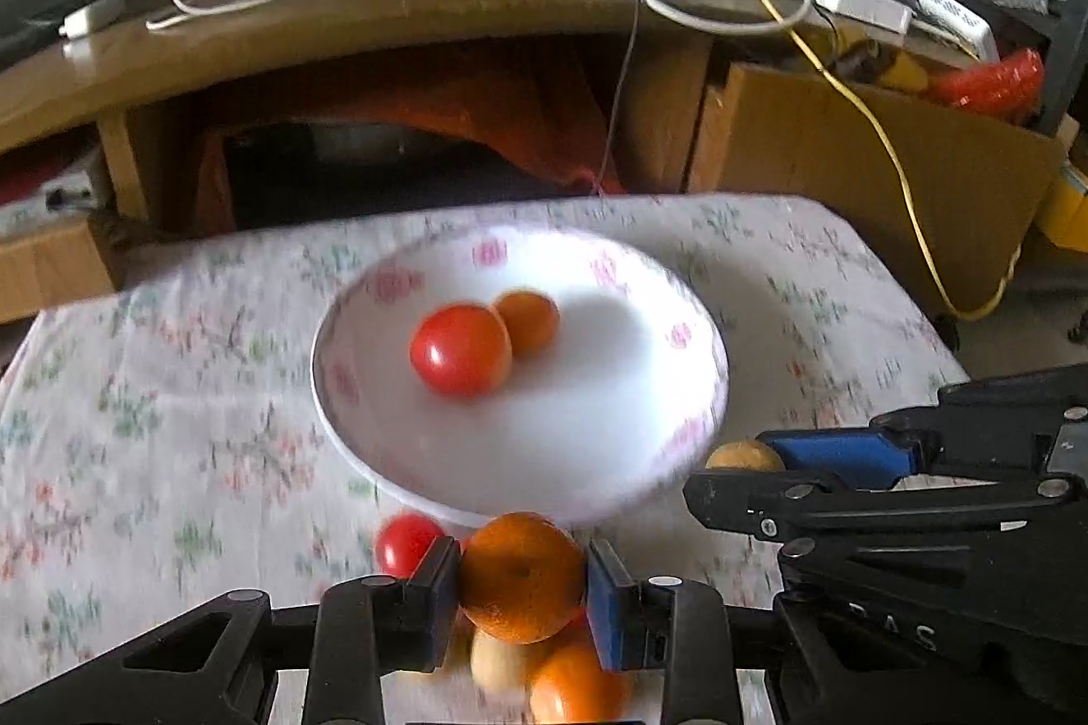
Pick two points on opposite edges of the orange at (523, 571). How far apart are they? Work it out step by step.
Physical size ~ 3.2 cm
Edges: (521, 645), (525, 513)
Size in pixels = sqrt((525 - 521)**2 + (645 - 513)**2) = 132 px
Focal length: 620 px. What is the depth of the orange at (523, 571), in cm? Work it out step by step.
Distance from the camera = focal length * physical size / size in pixels = 620 * 3.2 / 132 = 15.0 cm
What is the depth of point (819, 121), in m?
0.369
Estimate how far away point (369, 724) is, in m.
0.063
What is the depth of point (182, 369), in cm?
28.5
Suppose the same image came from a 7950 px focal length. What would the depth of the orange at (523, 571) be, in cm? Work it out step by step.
Distance from the camera = focal length * physical size / size in pixels = 7950 * 3.2 / 132 = 192.7 cm
